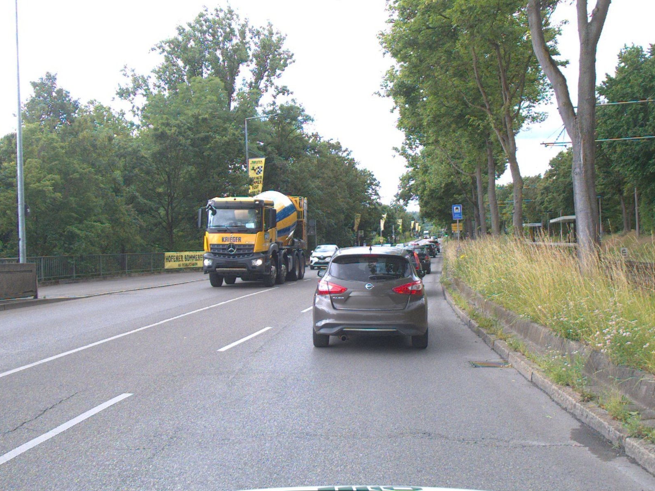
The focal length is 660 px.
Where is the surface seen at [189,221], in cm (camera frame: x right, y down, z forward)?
(-1075, -178, 5174)

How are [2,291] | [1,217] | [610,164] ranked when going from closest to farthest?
[2,291]
[1,217]
[610,164]

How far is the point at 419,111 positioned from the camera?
28.5m

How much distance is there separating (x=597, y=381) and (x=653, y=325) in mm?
783

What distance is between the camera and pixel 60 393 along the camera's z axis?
689cm

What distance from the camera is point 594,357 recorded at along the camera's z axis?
7.00m

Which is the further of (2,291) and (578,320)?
(2,291)

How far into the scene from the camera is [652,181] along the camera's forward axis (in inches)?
1775

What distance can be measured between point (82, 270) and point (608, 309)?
90.9 ft

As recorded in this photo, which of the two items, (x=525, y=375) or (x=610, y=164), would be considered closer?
(x=525, y=375)

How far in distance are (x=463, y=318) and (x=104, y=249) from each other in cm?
3061

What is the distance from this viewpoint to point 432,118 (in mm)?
24701

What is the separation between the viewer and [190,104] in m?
51.0

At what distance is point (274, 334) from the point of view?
11711 mm

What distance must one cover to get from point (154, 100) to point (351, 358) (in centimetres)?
4599

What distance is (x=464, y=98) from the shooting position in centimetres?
2669

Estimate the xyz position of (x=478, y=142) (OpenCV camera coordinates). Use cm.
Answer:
(715, -466, 3121)

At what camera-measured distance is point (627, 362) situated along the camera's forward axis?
6.14 meters

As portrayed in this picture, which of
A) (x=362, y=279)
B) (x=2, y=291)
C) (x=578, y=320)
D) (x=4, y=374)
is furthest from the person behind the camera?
(x=2, y=291)

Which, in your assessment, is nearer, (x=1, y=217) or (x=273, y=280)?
(x=273, y=280)

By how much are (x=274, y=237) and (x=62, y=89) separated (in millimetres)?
18970

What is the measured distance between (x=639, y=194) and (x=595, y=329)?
5483 centimetres

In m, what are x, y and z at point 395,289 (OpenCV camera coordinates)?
(0.98, 0.61, 9.46)
